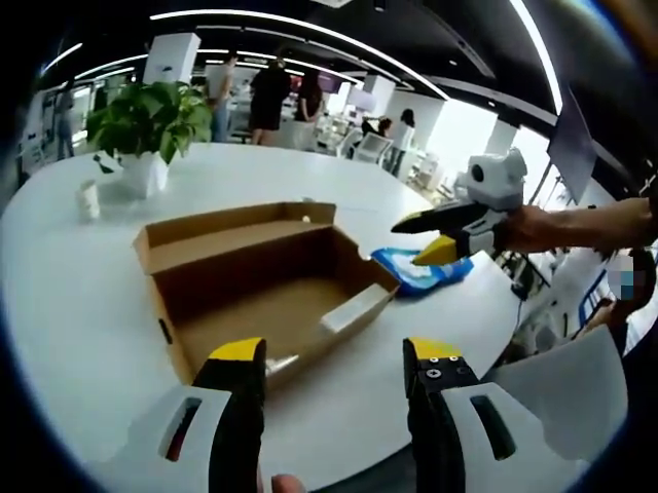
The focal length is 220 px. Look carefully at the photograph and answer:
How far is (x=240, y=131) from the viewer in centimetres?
258.5

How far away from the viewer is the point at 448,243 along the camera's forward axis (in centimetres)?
20.1

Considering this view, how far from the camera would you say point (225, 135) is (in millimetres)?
2256

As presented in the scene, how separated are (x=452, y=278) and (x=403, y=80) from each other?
6764 millimetres

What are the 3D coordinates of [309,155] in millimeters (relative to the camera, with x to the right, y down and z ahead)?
(-132, -457, 1034)

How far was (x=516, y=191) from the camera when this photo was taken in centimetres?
18.4

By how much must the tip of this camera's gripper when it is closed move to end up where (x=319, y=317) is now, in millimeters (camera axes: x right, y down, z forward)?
(-23, 58, 192)

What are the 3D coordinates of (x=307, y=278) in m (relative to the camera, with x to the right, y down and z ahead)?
(-0.049, 0.057, 0.371)

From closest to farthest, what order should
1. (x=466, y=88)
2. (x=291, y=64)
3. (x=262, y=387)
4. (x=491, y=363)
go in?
(x=262, y=387), (x=491, y=363), (x=466, y=88), (x=291, y=64)

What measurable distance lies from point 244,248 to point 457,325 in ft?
1.395

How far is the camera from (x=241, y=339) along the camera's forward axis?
246 millimetres

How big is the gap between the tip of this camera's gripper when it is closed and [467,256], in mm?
173

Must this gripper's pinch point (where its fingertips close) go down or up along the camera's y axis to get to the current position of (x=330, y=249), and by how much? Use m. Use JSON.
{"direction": "up", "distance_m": 0.045}

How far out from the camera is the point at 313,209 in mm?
409

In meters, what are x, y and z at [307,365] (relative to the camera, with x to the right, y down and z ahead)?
(-0.036, 0.150, 0.244)

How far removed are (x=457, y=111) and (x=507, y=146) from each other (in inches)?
65.25

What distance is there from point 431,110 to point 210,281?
6441 millimetres

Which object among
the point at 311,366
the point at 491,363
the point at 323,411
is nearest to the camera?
the point at 323,411

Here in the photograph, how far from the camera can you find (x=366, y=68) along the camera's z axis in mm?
4748

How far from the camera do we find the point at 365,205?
0.718 metres

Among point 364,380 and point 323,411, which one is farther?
point 364,380

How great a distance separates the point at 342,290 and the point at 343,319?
4.92 inches

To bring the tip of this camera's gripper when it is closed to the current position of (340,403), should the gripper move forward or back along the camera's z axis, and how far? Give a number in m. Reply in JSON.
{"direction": "forward", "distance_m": 0.095}

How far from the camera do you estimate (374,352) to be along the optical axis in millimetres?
295

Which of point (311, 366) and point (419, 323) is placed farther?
point (419, 323)

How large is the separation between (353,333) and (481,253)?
2.422 feet

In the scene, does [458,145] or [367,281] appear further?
[458,145]
